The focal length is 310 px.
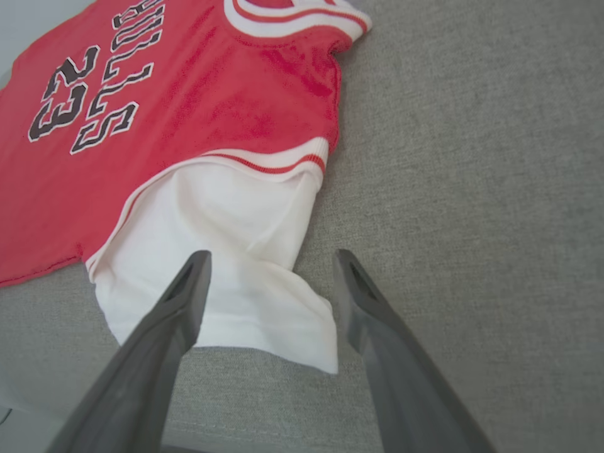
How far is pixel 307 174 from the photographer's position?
0.128 m

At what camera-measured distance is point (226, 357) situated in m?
0.147

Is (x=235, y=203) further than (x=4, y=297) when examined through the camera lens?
No

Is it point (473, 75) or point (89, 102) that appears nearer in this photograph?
point (473, 75)

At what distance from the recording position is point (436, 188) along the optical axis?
12.2 centimetres

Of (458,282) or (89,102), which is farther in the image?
(89,102)

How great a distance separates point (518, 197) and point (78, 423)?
0.139 metres

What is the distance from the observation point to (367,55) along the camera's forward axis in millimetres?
144

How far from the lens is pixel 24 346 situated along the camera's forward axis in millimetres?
209

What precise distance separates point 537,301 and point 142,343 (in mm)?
123

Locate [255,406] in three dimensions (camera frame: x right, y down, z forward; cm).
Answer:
(-2.1, 8.2, 13.9)

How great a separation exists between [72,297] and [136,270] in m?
0.073

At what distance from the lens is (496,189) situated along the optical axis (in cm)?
11.5

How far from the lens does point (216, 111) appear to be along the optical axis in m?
0.164

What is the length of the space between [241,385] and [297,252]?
0.227ft

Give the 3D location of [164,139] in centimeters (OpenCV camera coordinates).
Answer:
(-8.2, -5.2, 17.8)

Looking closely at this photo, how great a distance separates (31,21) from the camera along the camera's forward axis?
51.8 centimetres
